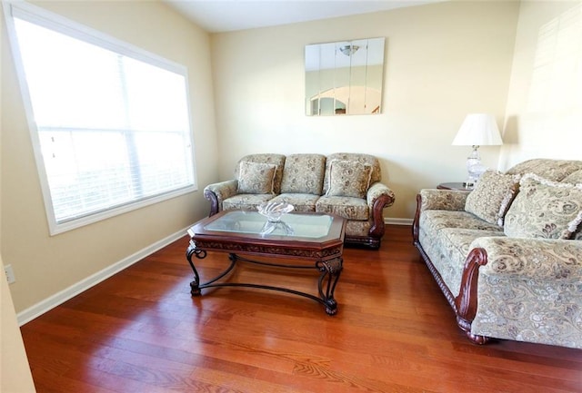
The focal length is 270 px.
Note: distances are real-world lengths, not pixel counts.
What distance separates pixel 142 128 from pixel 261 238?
1898mm

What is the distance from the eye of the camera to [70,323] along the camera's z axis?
1.75m

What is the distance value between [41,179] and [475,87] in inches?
165

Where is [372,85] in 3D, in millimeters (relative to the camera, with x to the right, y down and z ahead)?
(1002, -1366, 3271)

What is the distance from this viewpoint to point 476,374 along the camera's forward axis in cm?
134

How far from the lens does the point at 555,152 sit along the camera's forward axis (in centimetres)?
228

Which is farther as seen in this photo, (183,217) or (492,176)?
(183,217)

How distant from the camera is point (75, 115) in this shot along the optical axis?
6.77 feet

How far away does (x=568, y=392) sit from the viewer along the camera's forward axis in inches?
48.6

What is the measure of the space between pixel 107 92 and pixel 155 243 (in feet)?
5.04

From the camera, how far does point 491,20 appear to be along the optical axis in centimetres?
288

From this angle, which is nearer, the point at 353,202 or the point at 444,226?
the point at 444,226

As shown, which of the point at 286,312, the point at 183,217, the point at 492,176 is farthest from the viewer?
the point at 183,217

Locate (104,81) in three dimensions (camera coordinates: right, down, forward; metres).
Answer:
(-1.61, -0.99, 2.29)

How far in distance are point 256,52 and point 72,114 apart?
239 centimetres

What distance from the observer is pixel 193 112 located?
11.4 feet

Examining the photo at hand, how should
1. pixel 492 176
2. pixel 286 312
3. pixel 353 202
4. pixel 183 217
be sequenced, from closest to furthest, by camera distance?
1. pixel 286 312
2. pixel 492 176
3. pixel 353 202
4. pixel 183 217

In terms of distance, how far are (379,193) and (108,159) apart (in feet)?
8.38

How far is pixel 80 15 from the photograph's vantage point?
2.04 m

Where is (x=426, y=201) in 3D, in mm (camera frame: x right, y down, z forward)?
(1284, 43, 2525)

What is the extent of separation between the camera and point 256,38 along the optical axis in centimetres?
357

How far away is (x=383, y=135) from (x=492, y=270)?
240 cm

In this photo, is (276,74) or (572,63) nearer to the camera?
(572,63)
